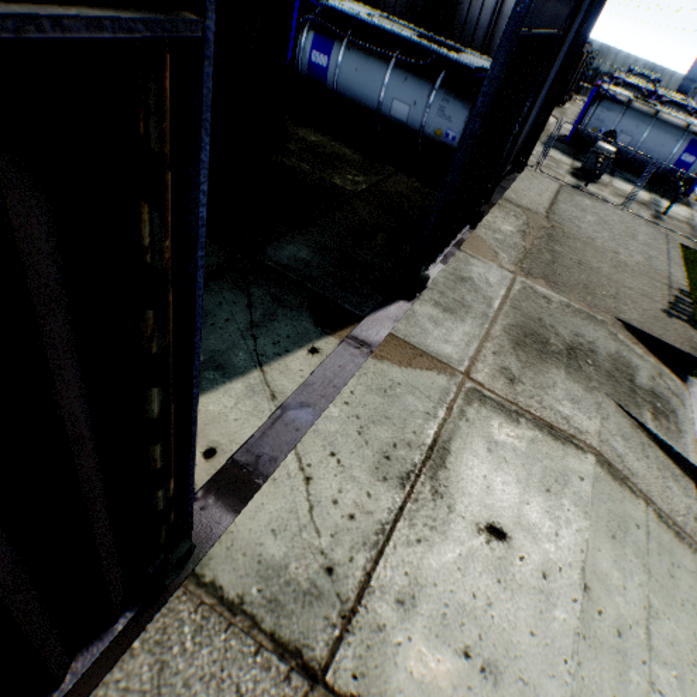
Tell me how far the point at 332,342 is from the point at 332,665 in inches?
164

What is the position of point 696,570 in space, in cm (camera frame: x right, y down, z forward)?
(511, 326, 642)

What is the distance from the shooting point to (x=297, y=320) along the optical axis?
725 cm

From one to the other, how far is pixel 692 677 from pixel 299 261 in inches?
319

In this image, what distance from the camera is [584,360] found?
8422 mm

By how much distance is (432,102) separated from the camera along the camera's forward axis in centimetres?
1263

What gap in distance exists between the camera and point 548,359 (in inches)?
321

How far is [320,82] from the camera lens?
1409 cm

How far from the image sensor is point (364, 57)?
13013 millimetres

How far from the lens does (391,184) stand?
478 inches

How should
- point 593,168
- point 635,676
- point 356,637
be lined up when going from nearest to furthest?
point 356,637, point 635,676, point 593,168

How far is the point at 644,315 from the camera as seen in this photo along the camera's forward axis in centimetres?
1036

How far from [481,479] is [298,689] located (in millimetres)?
3150

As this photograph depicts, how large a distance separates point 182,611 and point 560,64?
16.0 meters

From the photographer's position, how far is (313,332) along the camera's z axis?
7.16 meters

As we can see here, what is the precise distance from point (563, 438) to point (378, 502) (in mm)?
3328

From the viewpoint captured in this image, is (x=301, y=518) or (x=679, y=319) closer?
(x=301, y=518)

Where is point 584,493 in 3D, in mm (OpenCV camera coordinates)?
(3295, 2005, 6142)

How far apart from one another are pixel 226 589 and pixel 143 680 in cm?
86

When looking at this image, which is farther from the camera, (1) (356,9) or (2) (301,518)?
(1) (356,9)

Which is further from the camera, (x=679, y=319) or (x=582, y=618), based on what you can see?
(x=679, y=319)

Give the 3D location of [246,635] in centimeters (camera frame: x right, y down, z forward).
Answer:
(-89, 253, 415)

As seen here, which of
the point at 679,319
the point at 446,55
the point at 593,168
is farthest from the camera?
the point at 593,168
